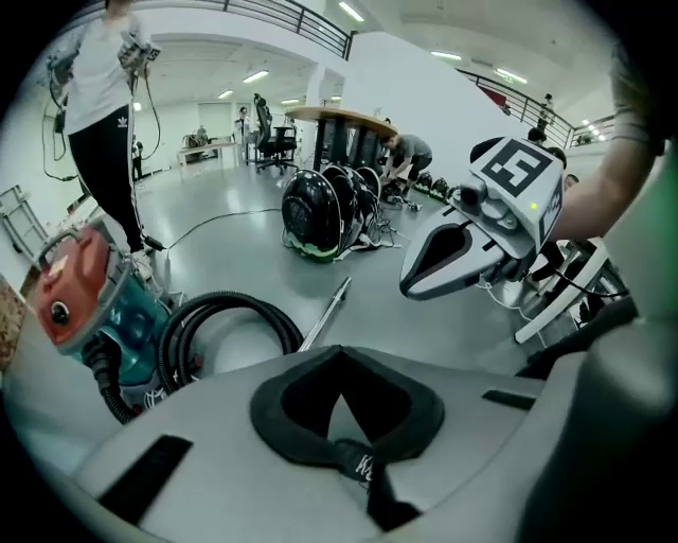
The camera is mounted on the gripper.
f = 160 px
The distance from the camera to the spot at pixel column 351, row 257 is 90.1 centimeters.
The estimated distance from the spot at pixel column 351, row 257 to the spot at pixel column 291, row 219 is 40.6 centimeters.
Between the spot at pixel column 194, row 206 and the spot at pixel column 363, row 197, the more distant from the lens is the spot at pixel column 194, row 206.
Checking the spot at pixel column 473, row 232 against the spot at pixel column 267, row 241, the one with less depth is the spot at pixel column 473, row 232.
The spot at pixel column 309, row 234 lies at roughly 65.0 centimeters from the camera.
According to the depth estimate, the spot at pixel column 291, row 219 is 62.4 centimeters from the camera.
